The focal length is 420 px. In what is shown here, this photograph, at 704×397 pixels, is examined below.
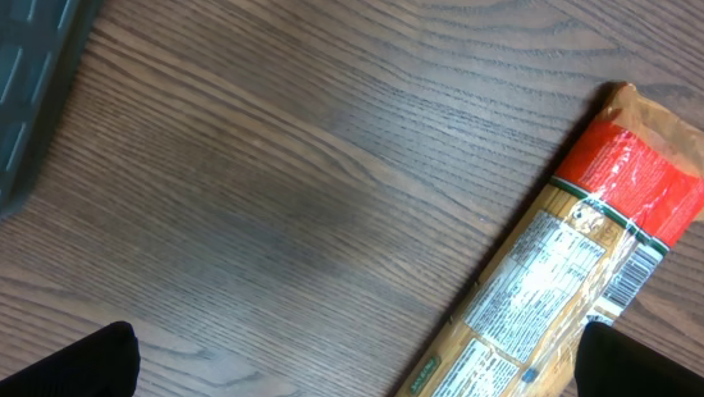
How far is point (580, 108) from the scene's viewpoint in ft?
0.822

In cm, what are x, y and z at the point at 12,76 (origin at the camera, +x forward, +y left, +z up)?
(17.0, 14.1, 5.1)

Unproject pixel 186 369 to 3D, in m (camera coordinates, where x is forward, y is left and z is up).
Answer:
(0.274, 0.110, -0.113)

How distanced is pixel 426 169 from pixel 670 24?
166 mm

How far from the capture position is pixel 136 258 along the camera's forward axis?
0.258m

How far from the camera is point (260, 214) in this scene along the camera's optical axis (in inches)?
10.06

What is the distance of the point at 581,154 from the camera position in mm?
238

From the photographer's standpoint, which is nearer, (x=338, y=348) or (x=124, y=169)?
(x=124, y=169)

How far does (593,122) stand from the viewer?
0.791 ft

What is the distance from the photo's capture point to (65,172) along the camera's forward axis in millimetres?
247

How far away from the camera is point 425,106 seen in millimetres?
247

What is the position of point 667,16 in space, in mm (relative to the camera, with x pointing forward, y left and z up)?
(242, -185, 107)

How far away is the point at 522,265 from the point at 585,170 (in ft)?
0.210

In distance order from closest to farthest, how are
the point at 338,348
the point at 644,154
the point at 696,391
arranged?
1. the point at 696,391
2. the point at 644,154
3. the point at 338,348

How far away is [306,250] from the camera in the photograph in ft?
0.856

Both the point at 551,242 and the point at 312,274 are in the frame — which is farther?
the point at 312,274

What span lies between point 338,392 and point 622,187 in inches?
8.53

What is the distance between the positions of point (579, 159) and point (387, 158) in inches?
4.34

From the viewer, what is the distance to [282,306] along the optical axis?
26.8 cm

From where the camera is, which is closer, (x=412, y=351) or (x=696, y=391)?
(x=696, y=391)

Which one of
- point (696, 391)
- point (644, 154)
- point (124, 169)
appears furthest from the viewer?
point (124, 169)

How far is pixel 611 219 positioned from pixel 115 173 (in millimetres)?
288

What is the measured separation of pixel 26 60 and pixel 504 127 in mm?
244
